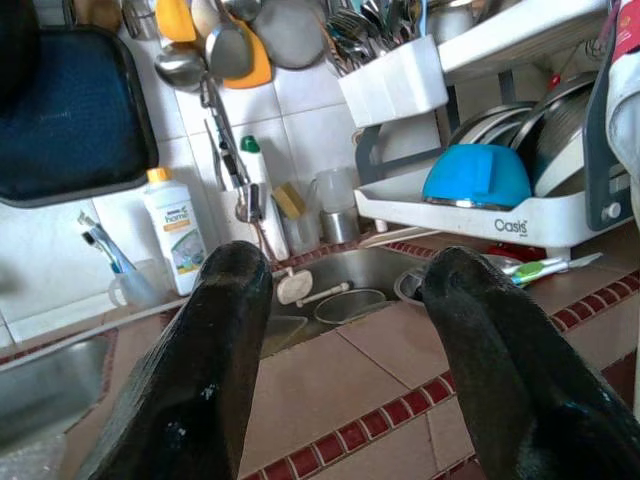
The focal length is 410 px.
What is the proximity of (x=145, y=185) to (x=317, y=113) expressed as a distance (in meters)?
0.35

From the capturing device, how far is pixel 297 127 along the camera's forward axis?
801 mm

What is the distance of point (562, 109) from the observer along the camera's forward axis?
480 mm

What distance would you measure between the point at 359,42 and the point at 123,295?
0.52 metres

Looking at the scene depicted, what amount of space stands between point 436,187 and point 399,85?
17.5 centimetres

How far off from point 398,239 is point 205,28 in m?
0.47

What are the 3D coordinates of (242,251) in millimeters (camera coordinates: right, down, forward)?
(-20, 3, 96)

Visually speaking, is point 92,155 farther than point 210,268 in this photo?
Yes

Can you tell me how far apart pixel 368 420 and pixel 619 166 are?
1.113 feet

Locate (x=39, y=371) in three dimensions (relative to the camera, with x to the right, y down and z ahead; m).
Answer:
(-0.421, 0.198, 0.591)

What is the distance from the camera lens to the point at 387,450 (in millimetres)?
292

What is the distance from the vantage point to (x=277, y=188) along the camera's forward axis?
724mm

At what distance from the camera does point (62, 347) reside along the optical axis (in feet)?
1.96

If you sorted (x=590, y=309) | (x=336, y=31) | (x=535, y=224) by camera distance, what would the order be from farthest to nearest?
(x=336, y=31), (x=535, y=224), (x=590, y=309)

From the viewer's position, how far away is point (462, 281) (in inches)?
3.36

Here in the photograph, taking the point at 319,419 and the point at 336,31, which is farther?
the point at 336,31

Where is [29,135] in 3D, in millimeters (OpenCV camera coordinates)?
(-435, -150, 590)

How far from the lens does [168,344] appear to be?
6.3 centimetres

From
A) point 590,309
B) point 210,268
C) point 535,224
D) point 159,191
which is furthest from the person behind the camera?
point 159,191

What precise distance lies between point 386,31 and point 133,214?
498 mm

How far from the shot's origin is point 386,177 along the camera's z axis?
0.83 meters

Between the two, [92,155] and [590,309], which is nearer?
[590,309]

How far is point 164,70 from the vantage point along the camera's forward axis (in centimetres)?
65.8
